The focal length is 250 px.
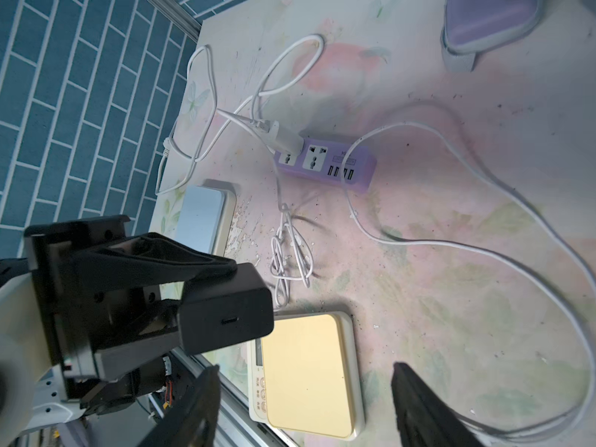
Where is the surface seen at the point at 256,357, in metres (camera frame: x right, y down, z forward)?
(-0.064, 0.190, 0.377)

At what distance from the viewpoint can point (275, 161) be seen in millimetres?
410

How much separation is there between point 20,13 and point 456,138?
0.784 metres

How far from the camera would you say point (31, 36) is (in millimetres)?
506

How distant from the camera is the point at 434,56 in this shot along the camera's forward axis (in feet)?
1.071

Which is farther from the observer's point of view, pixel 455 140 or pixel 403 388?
pixel 455 140

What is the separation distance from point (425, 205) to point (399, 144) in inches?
3.31

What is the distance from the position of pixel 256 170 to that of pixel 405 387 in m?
0.437

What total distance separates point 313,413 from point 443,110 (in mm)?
378

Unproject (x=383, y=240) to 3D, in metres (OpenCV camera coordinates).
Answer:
(0.104, 0.019, 0.305)

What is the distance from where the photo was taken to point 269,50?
0.518 m

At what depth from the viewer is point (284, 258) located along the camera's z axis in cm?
40.3

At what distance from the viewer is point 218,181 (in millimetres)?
539

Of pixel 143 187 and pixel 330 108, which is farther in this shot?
pixel 143 187

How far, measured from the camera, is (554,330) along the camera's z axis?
0.219 metres

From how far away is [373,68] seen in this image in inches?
14.75

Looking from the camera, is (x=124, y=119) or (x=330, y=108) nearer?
(x=330, y=108)
